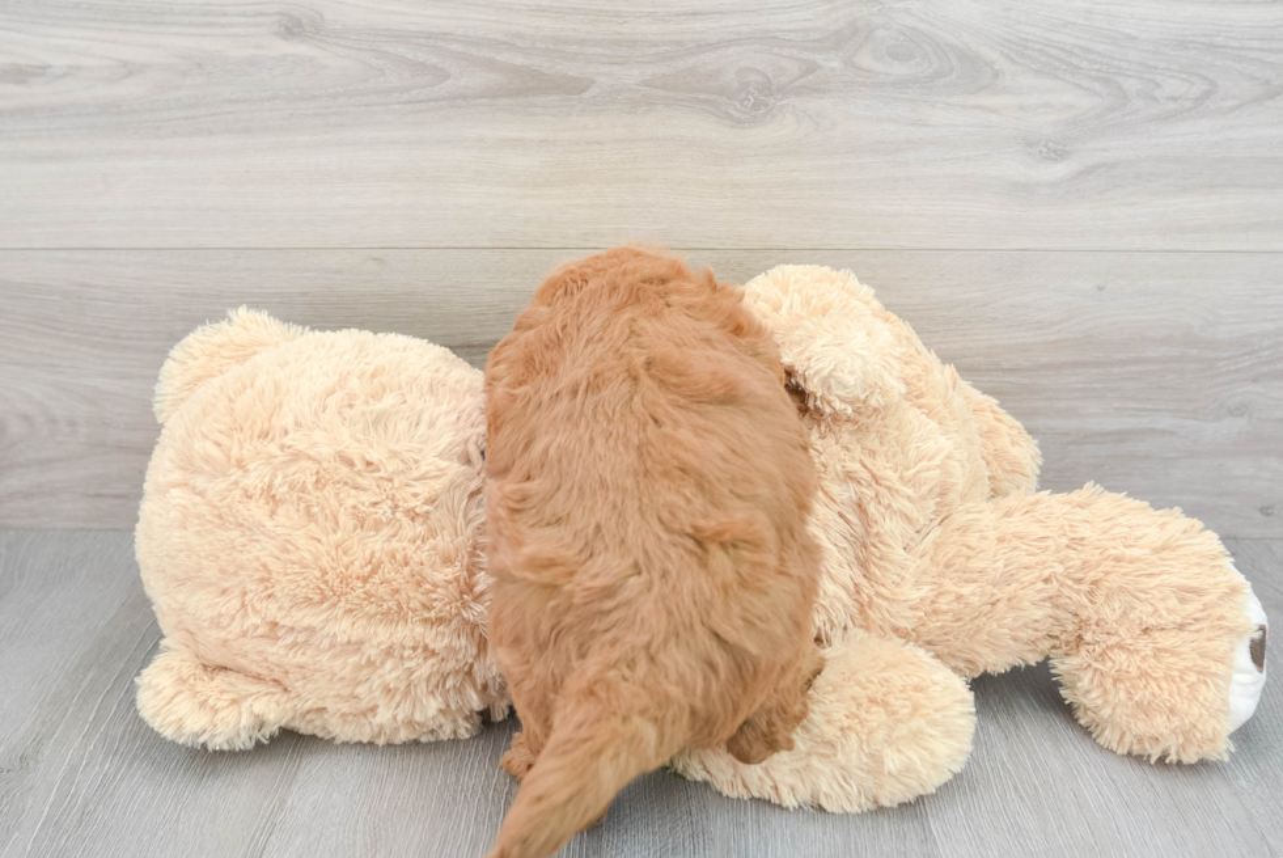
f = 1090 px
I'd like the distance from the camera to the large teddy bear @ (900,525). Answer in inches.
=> Along the camera's viewing axis, the large teddy bear @ (900,525) is 31.1 inches out.
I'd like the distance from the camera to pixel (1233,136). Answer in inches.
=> Along the camera's viewing axis, pixel (1233,136) is 36.2 inches out.
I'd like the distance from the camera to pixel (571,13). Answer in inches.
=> Along the camera's viewing axis, pixel (571,13) is 35.1 inches out.
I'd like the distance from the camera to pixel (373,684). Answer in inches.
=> Along the camera's viewing axis, pixel (373,684) is 30.0 inches out.
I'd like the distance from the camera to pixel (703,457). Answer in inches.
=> Along the camera's viewing axis, pixel (703,457) is 25.6 inches out.
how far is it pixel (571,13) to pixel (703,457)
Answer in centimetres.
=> Going straight from pixel (571,13) to pixel (703,457) covers 44.0 centimetres.
